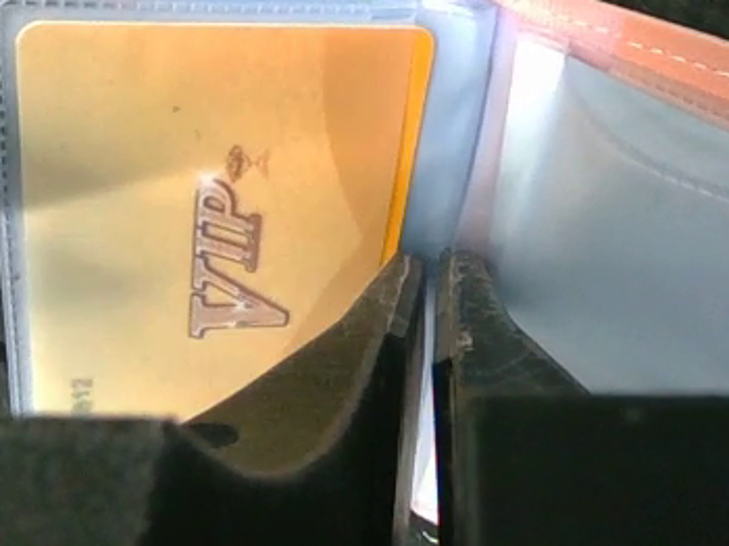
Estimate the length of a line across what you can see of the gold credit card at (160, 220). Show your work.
Real size ≈ 5.3 cm
Opposite edges: (24, 219), (401, 223)
Apparent size = √((401 - 24)² + (223 - 219)²) = 377 px
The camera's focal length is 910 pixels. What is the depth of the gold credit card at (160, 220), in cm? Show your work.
Depth = focal length · real size / apparent size = 910 · 5.3 / 377 = 12.8 cm
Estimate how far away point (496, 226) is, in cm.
14.1
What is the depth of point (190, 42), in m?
0.11
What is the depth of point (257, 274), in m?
0.13
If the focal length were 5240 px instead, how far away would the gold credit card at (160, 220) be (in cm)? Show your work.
Depth = focal length · real size / apparent size = 5240 · 5.3 / 377 = 73.7 cm
